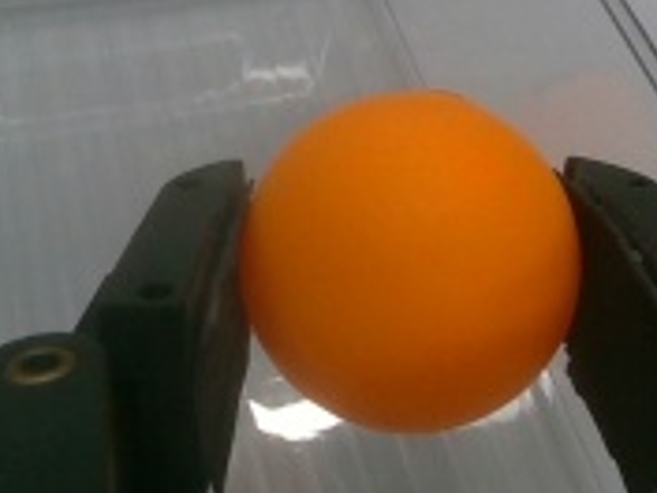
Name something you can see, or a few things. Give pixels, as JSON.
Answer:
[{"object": "orange ball", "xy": [405, 263]}]

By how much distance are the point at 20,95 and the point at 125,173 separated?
0.117ft

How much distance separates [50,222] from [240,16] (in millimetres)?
81

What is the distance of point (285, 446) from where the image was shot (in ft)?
0.574

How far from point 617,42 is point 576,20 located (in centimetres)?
1.4

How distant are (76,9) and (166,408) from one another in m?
0.173

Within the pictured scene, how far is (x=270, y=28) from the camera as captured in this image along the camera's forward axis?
0.227m

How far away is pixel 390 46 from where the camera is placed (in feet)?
0.761

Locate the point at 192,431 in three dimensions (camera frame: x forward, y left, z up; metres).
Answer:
(0.076, 0.012, -0.017)

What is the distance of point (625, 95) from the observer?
240 millimetres

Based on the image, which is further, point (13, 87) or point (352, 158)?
point (13, 87)

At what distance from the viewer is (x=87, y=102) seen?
20.6 centimetres

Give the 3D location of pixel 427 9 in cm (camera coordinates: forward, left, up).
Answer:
(24.2, -3.0, 7.2)

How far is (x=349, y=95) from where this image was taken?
22.2 centimetres

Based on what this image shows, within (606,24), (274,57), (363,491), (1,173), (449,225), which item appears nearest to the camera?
(449,225)

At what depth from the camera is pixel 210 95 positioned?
0.701ft

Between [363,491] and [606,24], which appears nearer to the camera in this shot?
[363,491]

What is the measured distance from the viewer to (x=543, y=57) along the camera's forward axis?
0.791 ft
